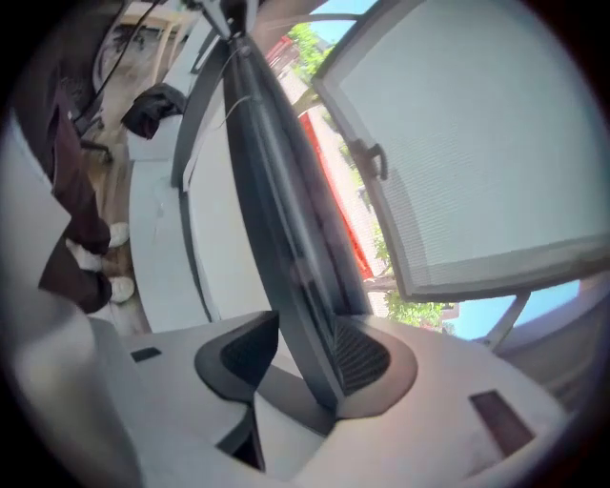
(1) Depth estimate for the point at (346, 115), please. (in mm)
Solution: 356
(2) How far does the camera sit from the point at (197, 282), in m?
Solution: 0.682
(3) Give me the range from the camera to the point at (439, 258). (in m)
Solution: 0.265
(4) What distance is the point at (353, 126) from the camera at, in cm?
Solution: 35.1
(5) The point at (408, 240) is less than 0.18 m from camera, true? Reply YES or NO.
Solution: NO.
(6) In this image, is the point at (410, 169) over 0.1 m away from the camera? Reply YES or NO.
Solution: YES.
